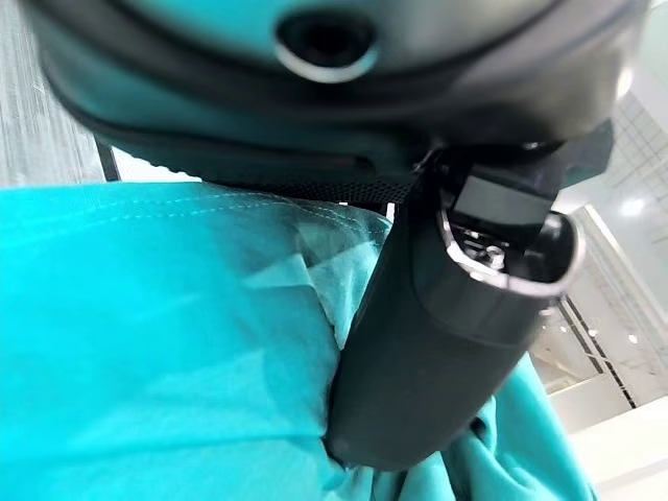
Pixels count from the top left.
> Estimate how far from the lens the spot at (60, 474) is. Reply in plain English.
0.061 meters.
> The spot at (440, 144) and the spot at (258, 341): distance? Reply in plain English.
It comes to 0.060 meters.
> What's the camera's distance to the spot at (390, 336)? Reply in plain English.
0.063 meters or so.
